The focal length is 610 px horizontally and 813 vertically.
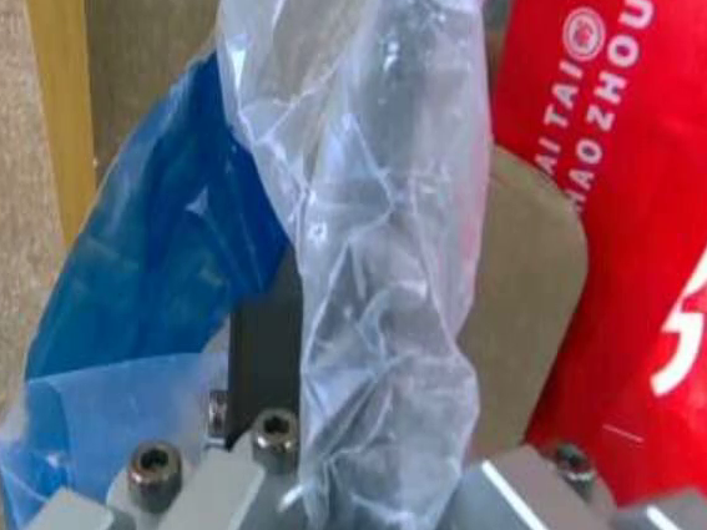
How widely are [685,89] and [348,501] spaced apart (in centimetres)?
8.1

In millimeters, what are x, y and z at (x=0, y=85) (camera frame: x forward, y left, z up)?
(453, 281, 109)

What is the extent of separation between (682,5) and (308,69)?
0.065 meters

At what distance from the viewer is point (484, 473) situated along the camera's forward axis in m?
0.091

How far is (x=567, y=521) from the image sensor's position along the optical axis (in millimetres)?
83

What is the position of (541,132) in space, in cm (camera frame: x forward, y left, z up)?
(13.1, -3.7, 2.0)

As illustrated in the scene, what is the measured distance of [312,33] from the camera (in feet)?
0.351

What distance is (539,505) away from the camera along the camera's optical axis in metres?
0.085

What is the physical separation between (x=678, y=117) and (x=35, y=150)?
17.69 inches

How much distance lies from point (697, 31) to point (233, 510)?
98mm

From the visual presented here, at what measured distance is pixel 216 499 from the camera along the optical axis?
8.1 cm

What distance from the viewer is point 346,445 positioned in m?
0.092

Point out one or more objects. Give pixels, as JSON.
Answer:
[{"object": "clear liner", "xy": [370, 210]}]

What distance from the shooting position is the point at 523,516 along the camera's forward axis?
0.083 m

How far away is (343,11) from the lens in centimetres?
10.8
